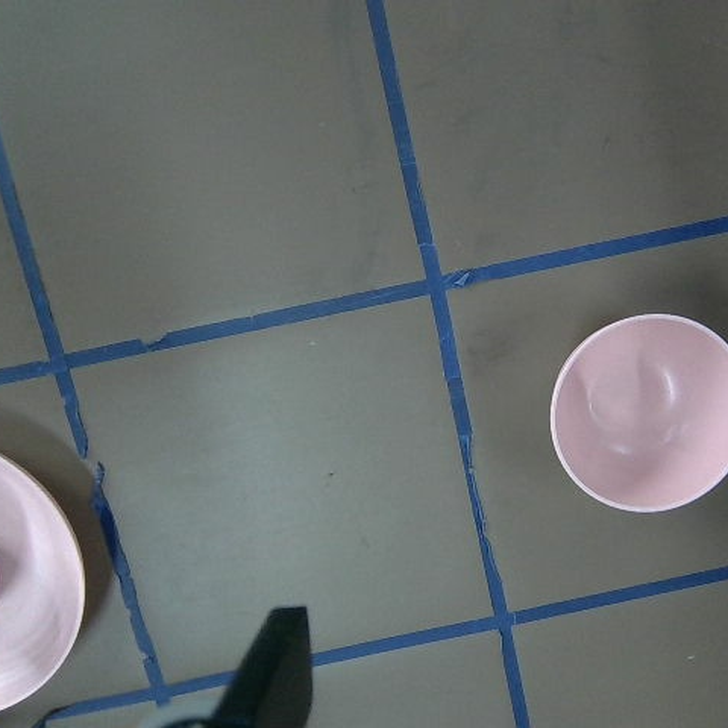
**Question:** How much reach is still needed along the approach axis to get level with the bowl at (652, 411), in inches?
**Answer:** ~12.0 inches

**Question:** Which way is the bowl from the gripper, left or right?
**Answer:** right

